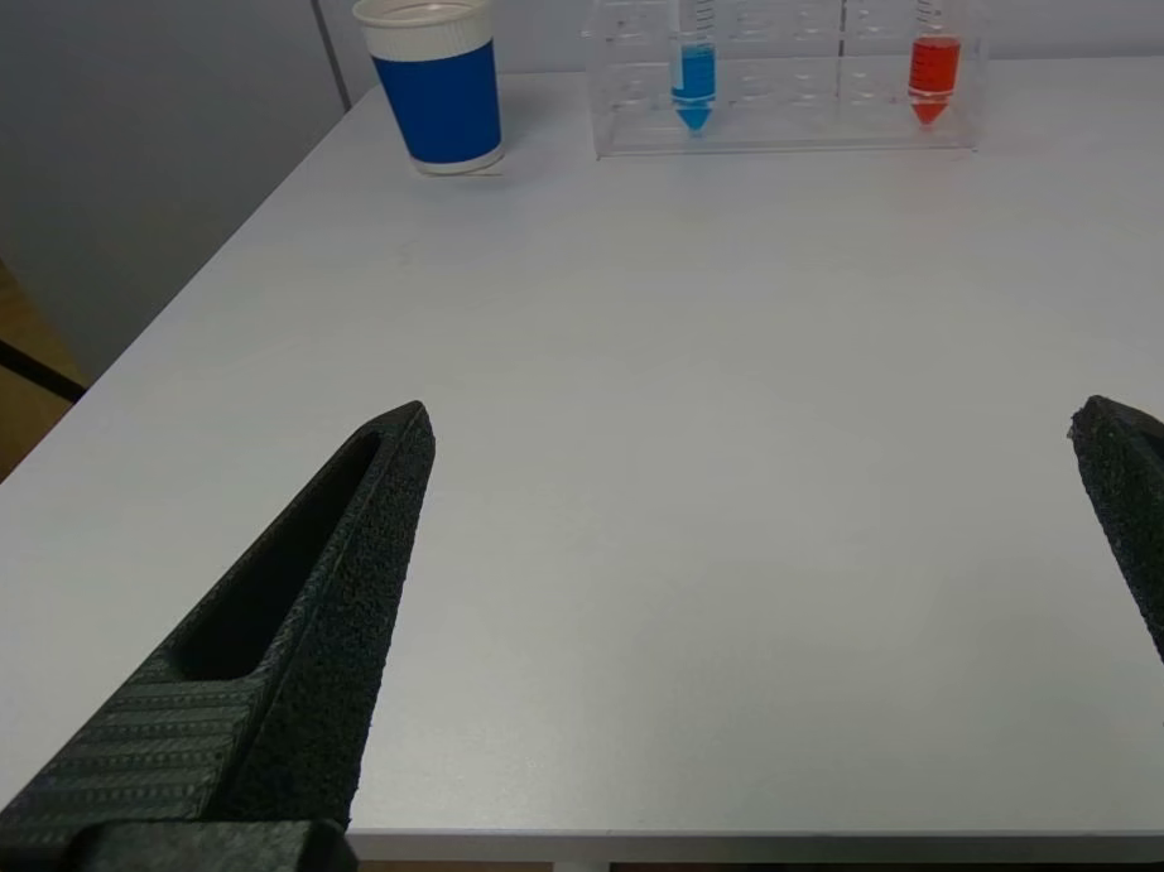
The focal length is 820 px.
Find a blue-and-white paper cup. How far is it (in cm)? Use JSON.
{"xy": [451, 117], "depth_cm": 47.8}
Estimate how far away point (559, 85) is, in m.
0.624
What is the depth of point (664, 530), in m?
0.281
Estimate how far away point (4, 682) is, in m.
0.248
